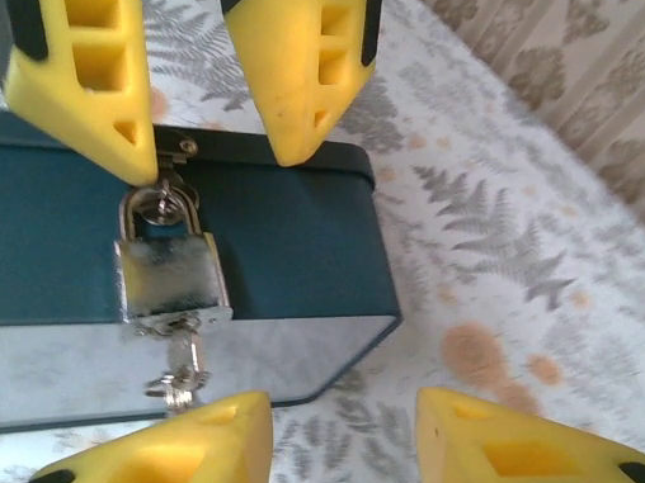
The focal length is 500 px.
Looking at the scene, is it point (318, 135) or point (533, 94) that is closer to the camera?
point (318, 135)

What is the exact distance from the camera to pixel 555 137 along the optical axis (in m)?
0.51

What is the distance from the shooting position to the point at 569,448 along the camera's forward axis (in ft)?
0.22

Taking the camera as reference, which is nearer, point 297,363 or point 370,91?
point 297,363

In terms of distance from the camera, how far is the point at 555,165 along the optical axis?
478 mm

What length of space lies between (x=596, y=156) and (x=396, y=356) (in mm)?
352

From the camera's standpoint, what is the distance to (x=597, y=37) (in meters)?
0.47

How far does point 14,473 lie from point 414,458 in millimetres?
192

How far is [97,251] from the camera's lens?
150 millimetres

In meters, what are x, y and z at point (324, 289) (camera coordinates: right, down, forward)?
(0.001, 0.016, 0.169)

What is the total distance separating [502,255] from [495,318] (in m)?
0.06

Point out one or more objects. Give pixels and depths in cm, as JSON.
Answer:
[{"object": "dark blue box", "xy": [32, 226], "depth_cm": 14.8}]

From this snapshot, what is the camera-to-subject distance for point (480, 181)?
1.404 ft

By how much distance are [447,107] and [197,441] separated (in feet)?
1.50

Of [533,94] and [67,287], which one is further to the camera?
[533,94]

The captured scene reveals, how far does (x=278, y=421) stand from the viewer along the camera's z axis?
0.867 feet

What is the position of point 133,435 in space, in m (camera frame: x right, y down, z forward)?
(-0.028, 0.029, 0.075)

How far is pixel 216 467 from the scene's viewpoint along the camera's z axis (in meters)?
0.07
